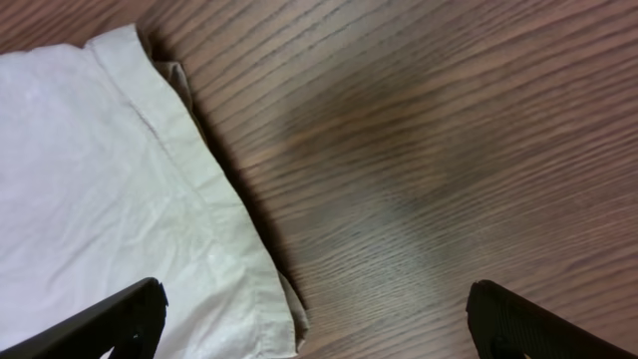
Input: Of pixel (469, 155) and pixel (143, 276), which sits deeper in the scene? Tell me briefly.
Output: pixel (143, 276)
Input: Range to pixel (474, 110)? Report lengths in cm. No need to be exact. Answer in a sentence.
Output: It's 20 centimetres away.
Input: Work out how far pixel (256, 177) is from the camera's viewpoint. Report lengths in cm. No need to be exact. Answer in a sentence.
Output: Its depth is about 23 centimetres.
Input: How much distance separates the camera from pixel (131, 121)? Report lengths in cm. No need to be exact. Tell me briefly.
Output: 22 centimetres, roughly.
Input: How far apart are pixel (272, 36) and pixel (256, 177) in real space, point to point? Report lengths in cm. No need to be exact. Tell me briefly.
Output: Looks like 9 centimetres.
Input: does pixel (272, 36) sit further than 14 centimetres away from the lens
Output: yep
